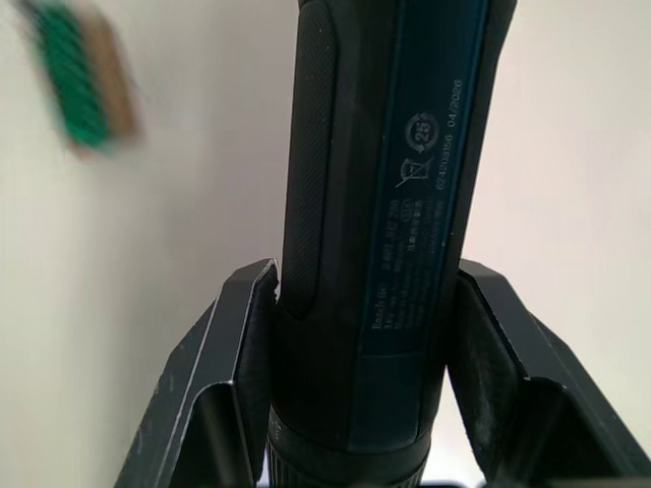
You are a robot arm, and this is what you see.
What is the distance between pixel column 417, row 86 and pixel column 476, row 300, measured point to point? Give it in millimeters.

39 millimeters

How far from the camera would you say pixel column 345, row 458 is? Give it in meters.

0.076 meters

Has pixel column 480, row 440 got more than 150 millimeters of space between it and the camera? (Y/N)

N

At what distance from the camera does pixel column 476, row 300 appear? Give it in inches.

2.8 inches

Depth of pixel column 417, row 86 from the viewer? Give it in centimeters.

6.0 centimeters

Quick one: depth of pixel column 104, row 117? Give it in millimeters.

139 millimeters

